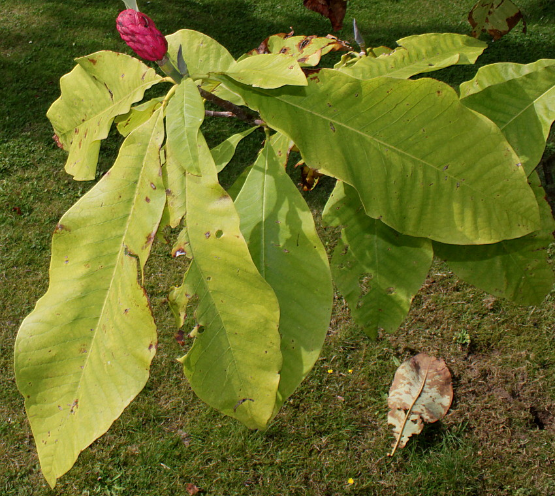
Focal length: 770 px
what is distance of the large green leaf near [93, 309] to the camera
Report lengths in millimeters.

858 mm

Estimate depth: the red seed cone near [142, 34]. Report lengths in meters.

0.846 m

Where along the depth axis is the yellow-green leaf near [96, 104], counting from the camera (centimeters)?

97.8 cm

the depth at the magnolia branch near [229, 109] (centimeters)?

98.6 cm

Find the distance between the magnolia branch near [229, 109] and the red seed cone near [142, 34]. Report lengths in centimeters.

17.5 cm

